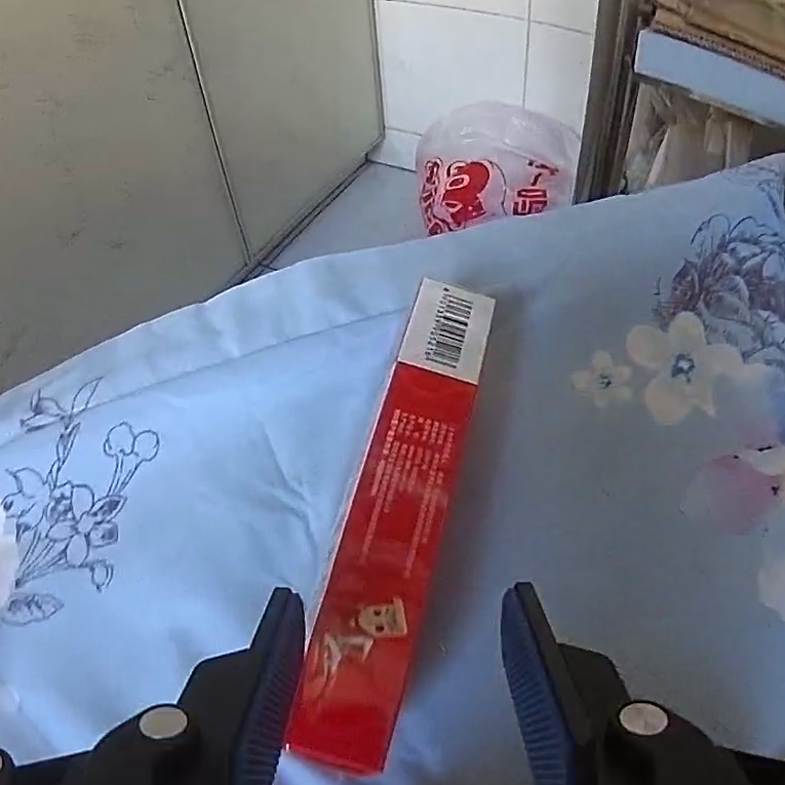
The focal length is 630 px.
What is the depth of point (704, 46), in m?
0.318
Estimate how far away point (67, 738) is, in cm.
15.4
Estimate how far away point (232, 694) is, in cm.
8.6
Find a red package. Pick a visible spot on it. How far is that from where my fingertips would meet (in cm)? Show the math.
Where the fingertips would meet: at (407, 610), depth ≈ 13.1 cm
Red package: at (368, 617), depth ≈ 13.5 cm
Forward = object depth − fingertip depth = 13.5 − 13.1 = 0.4 cm
Right of the fingertips ≈ -0.8 cm
Down from the fingertips ≈ 0.3 cm
Straight-line distance = √(forward² + right² + down²) = √(0.4² + (-0.8)² + 0.3²) = 0.9 cm
